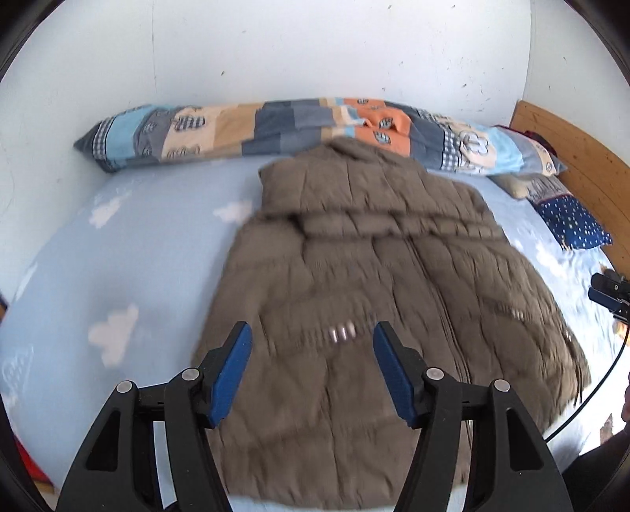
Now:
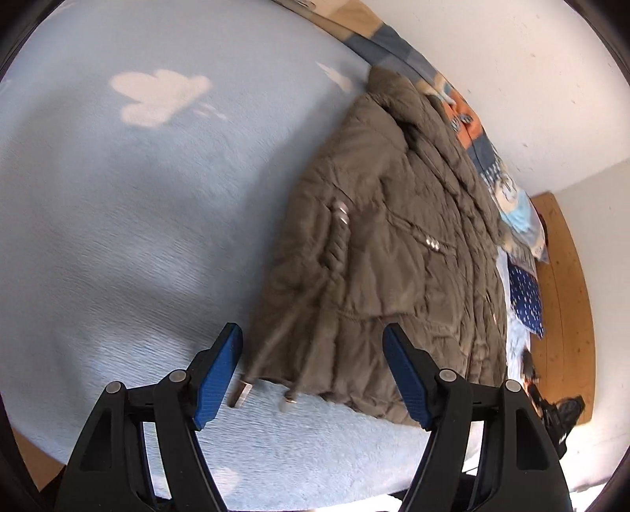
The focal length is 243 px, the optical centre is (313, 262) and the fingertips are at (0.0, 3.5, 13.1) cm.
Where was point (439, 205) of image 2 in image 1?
[356, 272]
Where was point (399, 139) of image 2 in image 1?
[284, 245]
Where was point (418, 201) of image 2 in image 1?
[309, 304]
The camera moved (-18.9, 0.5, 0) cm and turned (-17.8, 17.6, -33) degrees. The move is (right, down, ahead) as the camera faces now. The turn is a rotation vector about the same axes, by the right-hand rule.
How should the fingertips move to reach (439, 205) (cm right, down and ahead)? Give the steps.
Match in image 1: (356, 272)
Lens distortion: too large to triangulate
Estimated depth ≈ 27.8 cm
Right of the camera ≈ 16.3 cm
Down from the camera ≈ -7.4 cm
From the fingertips = (right, down, depth) - fingertips = (16.3, -7.4, 27.8) - (0.0, 3.5, 13.1) = (16.3, -10.9, 14.7) cm
Between the fingers? no
